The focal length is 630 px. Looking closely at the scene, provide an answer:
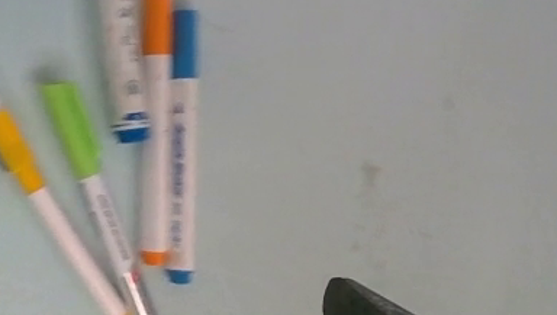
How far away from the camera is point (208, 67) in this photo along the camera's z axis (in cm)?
29.6

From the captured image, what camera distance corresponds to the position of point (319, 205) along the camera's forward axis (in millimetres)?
336

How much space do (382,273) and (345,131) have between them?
8.3 centimetres

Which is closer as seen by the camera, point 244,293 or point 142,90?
point 142,90

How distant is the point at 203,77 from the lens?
0.967ft

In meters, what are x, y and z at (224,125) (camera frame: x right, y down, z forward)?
(-0.027, -0.015, 0.301)

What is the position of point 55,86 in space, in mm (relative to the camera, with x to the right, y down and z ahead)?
(-90, -29, 245)

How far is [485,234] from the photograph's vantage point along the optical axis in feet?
1.350

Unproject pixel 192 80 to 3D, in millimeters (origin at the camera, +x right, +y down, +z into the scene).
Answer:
(-39, -34, 279)

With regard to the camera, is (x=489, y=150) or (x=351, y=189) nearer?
(x=351, y=189)

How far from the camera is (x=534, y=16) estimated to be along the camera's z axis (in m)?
0.434

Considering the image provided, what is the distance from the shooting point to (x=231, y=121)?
30.3cm

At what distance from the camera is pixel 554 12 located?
0.445m

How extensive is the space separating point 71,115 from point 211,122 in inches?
2.82

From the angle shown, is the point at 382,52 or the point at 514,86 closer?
the point at 382,52

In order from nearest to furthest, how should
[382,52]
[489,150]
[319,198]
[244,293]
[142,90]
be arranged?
[142,90] < [244,293] < [319,198] < [382,52] < [489,150]

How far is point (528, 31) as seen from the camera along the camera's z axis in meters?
0.431

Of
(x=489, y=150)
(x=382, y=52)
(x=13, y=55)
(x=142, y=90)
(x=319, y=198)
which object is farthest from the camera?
(x=489, y=150)

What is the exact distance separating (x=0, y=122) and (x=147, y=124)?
0.064 meters

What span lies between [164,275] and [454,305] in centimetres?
19.7

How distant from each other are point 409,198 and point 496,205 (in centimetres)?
7.4

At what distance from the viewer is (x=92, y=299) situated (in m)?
0.261

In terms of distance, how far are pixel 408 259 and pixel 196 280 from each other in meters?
0.138
